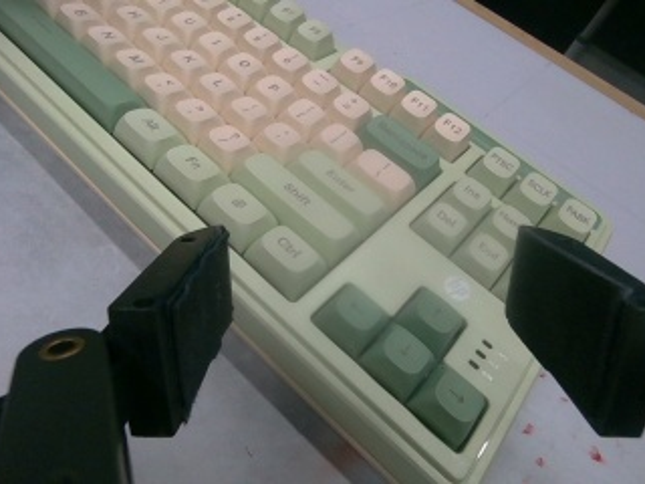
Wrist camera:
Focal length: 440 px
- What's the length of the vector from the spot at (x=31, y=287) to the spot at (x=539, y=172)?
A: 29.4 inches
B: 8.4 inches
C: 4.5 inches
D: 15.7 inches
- B
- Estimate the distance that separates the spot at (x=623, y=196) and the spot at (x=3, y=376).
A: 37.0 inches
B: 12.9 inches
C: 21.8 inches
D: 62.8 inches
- B
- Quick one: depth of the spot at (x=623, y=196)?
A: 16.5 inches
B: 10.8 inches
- B
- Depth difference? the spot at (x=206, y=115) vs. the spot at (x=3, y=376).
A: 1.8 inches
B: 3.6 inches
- A
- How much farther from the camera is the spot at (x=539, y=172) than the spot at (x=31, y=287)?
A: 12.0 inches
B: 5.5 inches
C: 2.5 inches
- C
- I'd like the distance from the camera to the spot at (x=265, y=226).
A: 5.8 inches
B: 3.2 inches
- A
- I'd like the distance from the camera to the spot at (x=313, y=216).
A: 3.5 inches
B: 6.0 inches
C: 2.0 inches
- B
